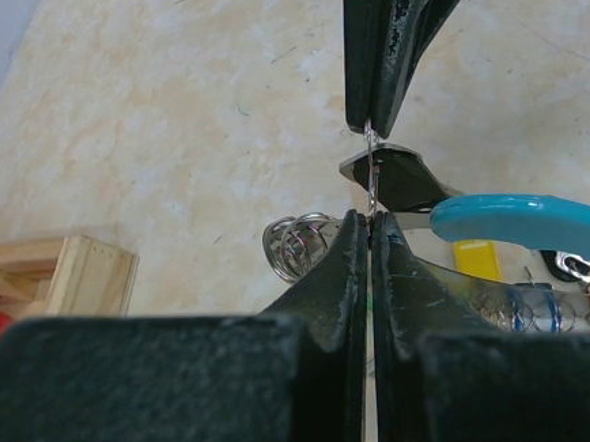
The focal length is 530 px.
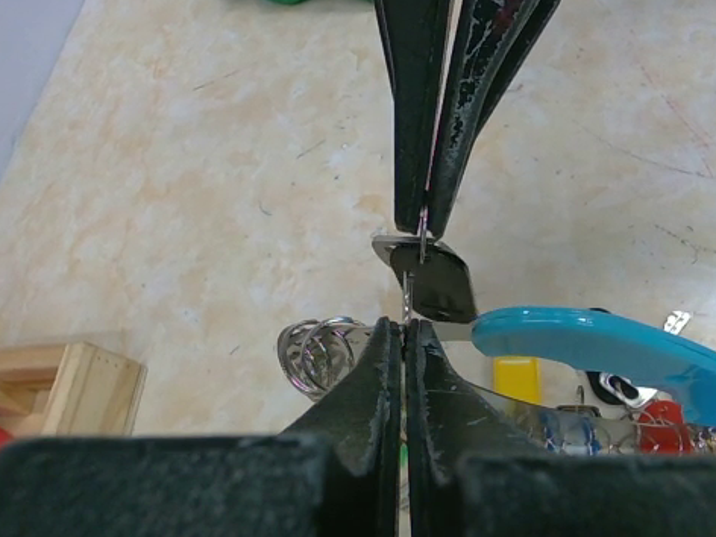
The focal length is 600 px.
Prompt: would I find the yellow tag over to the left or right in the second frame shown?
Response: Right

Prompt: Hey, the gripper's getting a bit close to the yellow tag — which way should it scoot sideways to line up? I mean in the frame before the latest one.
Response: Right

